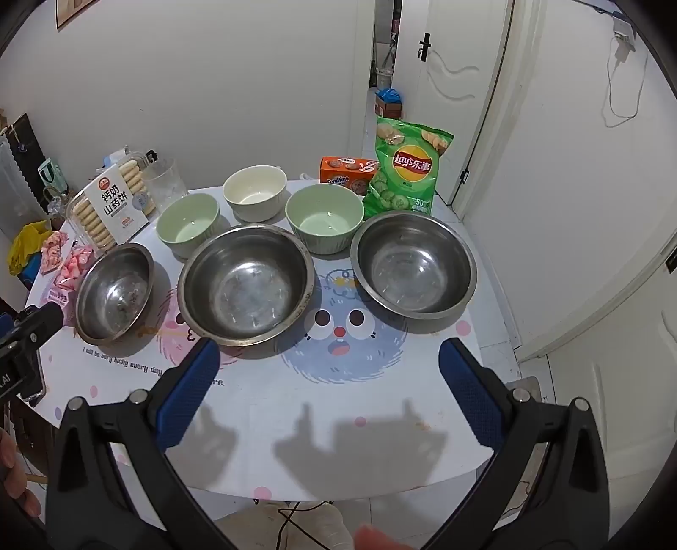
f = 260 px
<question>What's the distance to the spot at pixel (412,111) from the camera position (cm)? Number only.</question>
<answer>174.5</answer>
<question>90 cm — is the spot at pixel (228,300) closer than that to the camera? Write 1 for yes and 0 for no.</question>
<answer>1</answer>
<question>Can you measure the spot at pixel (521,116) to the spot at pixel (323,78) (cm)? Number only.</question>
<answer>88.9</answer>
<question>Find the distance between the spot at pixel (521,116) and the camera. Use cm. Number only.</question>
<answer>77.5</answer>
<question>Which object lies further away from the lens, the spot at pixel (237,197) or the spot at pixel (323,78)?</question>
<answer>spot at pixel (323,78)</answer>
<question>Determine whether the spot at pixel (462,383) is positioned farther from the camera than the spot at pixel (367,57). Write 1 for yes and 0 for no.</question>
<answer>0</answer>
